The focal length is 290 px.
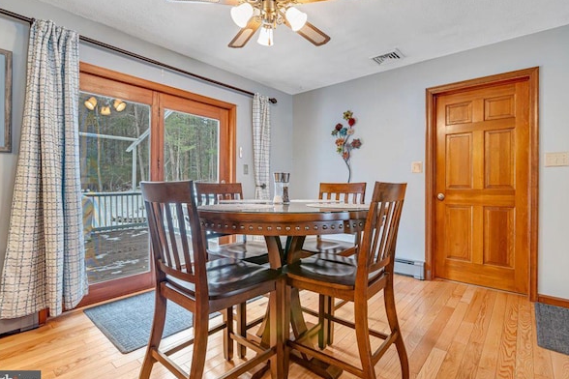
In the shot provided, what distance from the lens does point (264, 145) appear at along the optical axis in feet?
12.1

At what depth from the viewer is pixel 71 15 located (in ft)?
7.18

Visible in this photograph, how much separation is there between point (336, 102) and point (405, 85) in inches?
34.8

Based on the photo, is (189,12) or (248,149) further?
(248,149)

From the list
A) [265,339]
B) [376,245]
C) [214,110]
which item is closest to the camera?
[376,245]

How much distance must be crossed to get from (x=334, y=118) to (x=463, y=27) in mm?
1668

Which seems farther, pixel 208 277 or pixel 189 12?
pixel 189 12

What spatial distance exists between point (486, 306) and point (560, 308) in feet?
1.85

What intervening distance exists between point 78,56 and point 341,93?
2781mm

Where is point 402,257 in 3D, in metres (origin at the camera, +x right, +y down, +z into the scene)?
(1.31, 0.76, 3.24)

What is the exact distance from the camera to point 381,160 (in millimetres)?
3393

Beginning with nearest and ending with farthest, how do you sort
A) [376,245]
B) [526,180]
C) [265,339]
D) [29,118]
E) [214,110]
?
[376,245] → [265,339] → [29,118] → [526,180] → [214,110]

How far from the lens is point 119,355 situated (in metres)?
1.71

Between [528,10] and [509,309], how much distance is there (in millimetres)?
2323

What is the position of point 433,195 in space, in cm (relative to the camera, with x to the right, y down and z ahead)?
(157, 7, 307)

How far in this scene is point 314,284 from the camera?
1354 mm

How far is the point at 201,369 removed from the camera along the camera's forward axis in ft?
3.68

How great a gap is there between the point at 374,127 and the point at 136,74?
2564 mm

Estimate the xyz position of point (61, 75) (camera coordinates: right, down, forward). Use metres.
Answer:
(-1.59, -0.81, 2.05)

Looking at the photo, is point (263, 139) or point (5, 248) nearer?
point (5, 248)

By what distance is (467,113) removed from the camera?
291 centimetres

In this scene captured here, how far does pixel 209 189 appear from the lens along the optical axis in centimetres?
228

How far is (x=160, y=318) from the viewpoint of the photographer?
4.30 ft
